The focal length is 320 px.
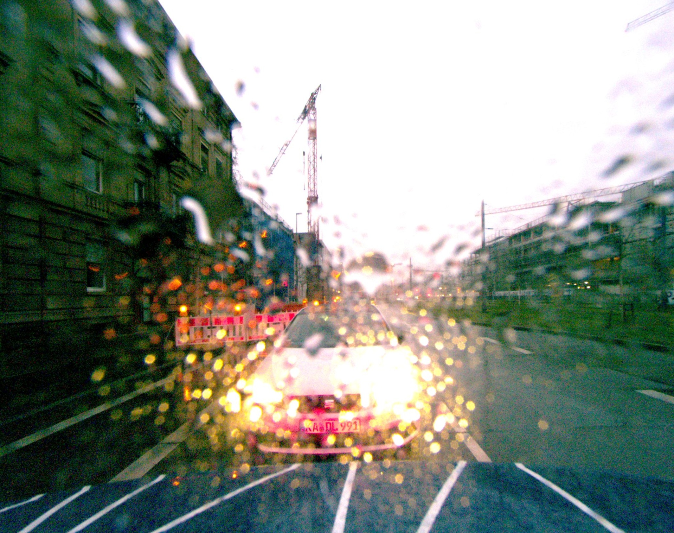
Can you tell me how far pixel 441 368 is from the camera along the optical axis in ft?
22.2

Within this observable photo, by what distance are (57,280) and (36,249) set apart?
3.49 feet

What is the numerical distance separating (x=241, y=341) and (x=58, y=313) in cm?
553

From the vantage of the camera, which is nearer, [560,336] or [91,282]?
[560,336]

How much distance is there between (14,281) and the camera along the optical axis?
9390 mm

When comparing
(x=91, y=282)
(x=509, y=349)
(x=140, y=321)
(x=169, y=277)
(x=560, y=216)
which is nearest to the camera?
(x=509, y=349)

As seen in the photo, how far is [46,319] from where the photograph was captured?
10.1 meters

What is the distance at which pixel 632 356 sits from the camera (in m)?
7.16

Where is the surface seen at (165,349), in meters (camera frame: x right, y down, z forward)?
(-5.49, 2.72, 10.46)

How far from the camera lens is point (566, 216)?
70.5 m

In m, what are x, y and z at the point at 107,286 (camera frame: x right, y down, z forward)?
(-8.65, 0.83, 12.70)

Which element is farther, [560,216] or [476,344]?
[560,216]

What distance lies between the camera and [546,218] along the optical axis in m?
77.1

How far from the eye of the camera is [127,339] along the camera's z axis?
1234 cm

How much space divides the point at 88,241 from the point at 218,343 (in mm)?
6055

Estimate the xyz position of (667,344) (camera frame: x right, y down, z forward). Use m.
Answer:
(9.45, 2.22, 8.35)

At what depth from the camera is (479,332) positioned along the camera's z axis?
40.4 ft

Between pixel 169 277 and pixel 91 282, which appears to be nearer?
pixel 91 282

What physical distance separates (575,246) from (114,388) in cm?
8276

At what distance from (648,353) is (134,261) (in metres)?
18.5

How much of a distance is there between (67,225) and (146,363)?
582 cm

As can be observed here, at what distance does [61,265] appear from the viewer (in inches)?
423

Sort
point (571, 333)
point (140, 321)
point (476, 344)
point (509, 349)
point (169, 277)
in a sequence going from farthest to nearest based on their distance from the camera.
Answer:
point (169, 277) → point (140, 321) → point (571, 333) → point (476, 344) → point (509, 349)
